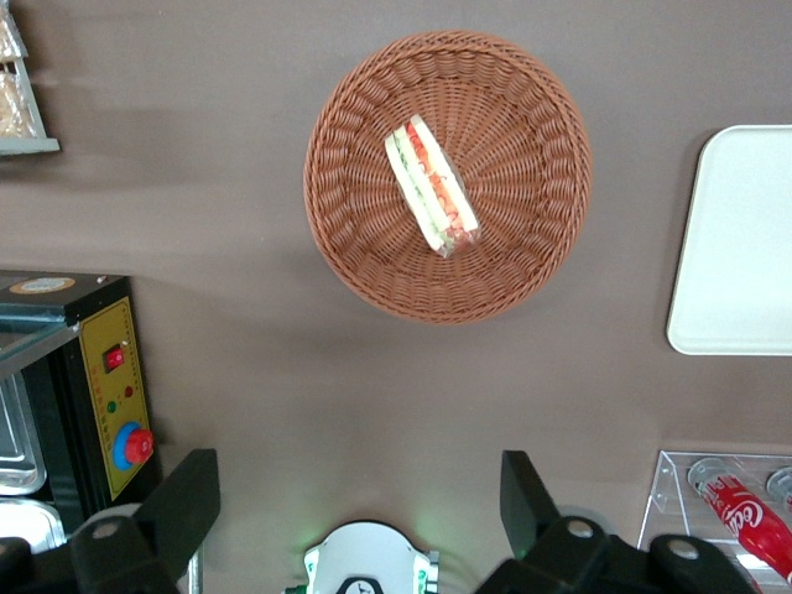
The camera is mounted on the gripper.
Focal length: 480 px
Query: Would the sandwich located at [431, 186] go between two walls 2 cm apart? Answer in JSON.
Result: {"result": false}
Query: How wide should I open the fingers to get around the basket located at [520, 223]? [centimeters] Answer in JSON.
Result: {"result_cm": 29}
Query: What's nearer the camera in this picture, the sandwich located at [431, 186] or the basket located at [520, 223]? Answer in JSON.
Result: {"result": "sandwich"}
